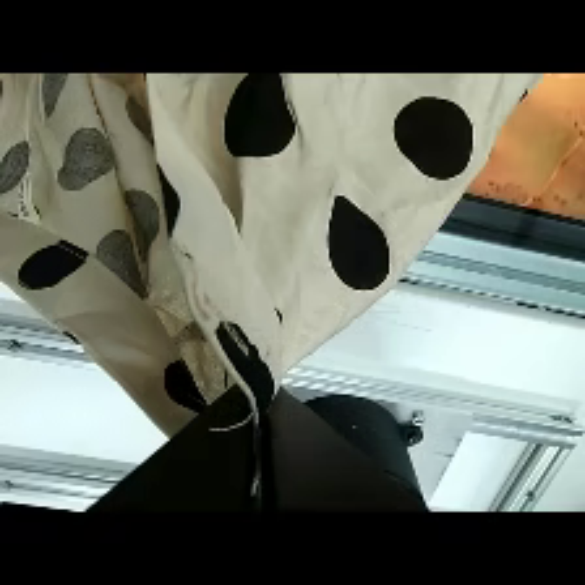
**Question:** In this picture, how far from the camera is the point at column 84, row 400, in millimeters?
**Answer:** 453

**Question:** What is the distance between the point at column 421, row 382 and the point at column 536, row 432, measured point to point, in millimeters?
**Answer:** 107

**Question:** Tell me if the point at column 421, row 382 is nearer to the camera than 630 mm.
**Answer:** Yes.

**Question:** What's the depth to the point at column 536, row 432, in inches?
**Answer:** 18.5

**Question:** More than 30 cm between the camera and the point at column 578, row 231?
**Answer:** Yes.

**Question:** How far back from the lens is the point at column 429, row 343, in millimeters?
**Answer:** 428

